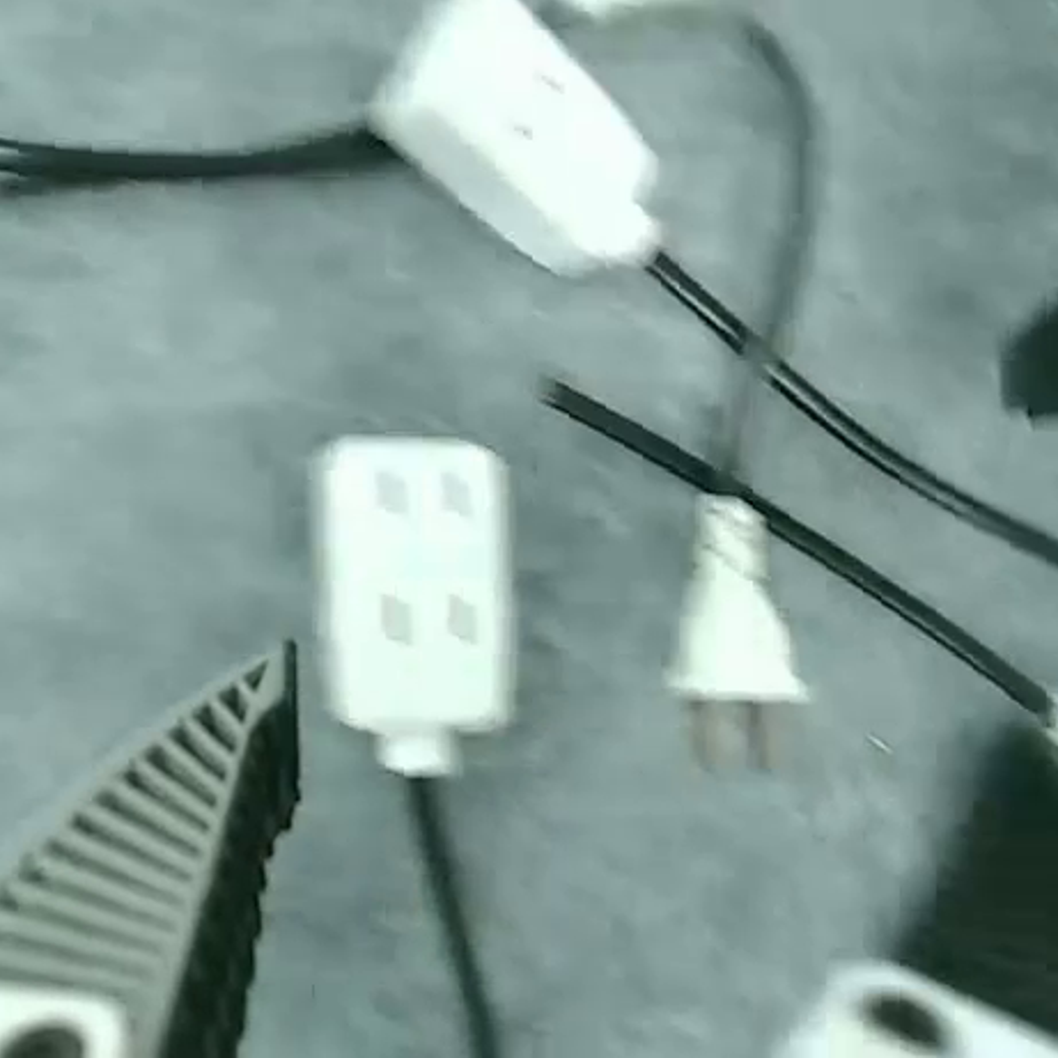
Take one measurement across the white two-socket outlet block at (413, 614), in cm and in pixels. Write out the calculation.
Physical span: about 6.0 cm
Edge pixels: (406, 437), (421, 776)
Span in pixels = sqrt((421 - 406)^2 + (776 - 437)^2) = 339 px
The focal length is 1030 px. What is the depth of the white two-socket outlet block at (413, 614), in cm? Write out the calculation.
Distance = focal length * physical span / span in pixels = 1030 * 6.0 / 339 = 18.2 cm
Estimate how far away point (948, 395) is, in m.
0.24
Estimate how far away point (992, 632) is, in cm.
23.2
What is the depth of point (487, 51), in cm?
19.5
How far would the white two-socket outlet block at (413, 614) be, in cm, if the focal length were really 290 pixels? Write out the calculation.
Distance = focal length * physical span / span in pixels = 290 * 6.0 / 339 = 5.1 cm
